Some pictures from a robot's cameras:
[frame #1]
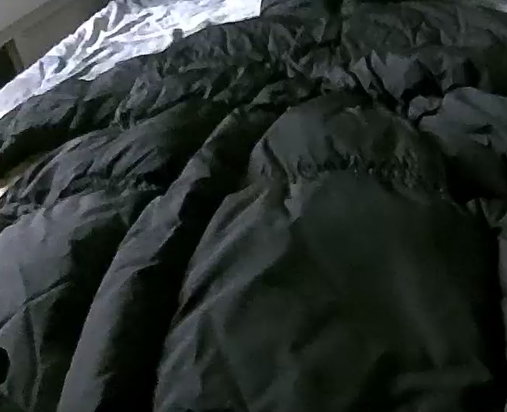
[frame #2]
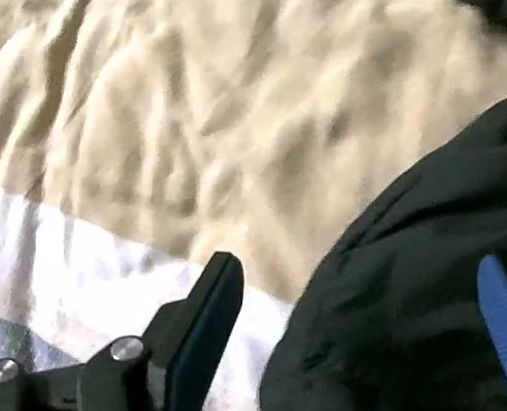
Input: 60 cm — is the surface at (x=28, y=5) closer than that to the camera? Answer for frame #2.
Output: yes
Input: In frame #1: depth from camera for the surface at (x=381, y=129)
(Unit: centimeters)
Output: The estimated depth of the surface at (x=381, y=129) from the camera is 30.7 cm.
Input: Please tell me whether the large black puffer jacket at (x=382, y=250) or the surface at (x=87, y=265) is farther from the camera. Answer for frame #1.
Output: Depth comparison of the large black puffer jacket at (x=382, y=250) and the surface at (x=87, y=265): the farther is the surface at (x=87, y=265).
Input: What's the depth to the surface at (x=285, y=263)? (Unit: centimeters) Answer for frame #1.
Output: The surface at (x=285, y=263) has a depth from the camera of 22.7 cm.
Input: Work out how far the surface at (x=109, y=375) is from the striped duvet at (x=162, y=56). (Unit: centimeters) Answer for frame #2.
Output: In the real scene, the surface at (x=109, y=375) and the striped duvet at (x=162, y=56) are separated by 21.3 cm, point to point.
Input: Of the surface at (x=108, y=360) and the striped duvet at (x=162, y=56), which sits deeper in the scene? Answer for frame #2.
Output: Between the surface at (x=108, y=360) and the striped duvet at (x=162, y=56), the more distant from the lens is the striped duvet at (x=162, y=56).
